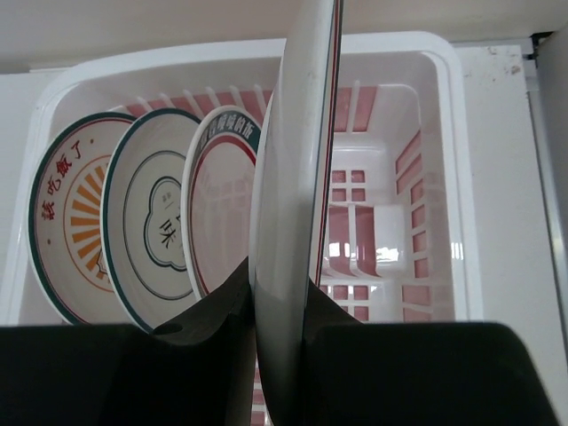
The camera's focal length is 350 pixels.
Depth check: is the point at (x=246, y=178) in front of the rack at (x=448, y=160) from the camera's point of view? True or false?
False
Which one is deeper in the image, the point at (x=80, y=114) or the point at (x=525, y=254)?
My answer is the point at (x=525, y=254).
Could you tell me how far apart the point at (x=169, y=224) and the rack at (x=448, y=160) really are, in mm?
Looks like 197 millimetres.
